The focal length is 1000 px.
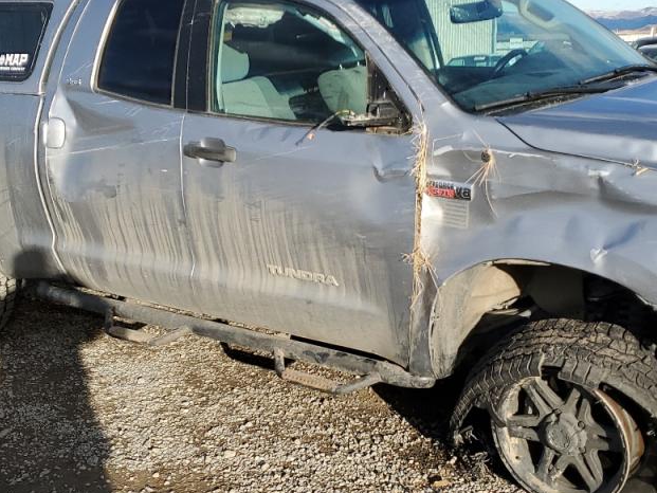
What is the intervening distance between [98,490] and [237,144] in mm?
1484

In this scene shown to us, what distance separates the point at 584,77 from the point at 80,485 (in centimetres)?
264

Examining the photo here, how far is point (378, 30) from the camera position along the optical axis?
150 inches

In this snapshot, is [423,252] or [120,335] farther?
[120,335]

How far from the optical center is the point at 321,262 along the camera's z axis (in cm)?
389

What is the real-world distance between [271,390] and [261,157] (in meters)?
1.40

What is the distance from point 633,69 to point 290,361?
222cm

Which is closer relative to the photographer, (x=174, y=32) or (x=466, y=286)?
(x=466, y=286)

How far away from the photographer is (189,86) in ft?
14.1

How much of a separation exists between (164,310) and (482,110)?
1.86 m

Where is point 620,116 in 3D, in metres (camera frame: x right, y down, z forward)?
(1.02, -0.45, 3.42)

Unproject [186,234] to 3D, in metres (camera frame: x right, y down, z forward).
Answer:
(-0.61, -0.05, 4.31)

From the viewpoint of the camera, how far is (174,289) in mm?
4473

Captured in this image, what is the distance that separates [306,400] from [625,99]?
6.79 ft

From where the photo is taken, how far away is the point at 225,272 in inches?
167

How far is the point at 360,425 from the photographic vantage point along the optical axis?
14.6 ft

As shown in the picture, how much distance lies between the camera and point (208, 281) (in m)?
4.29

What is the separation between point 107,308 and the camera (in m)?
4.81

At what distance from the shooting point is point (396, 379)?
3.84 m

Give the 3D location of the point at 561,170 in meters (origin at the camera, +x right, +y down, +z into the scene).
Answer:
(0.78, -0.25, 3.28)

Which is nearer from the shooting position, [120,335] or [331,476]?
[331,476]
